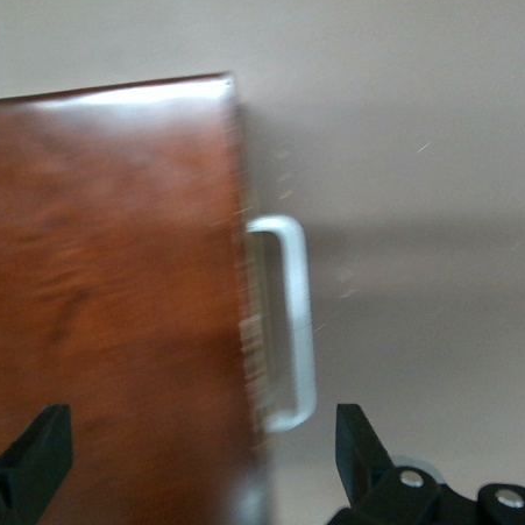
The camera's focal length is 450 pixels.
distance from fingertips to the handle: 32 cm
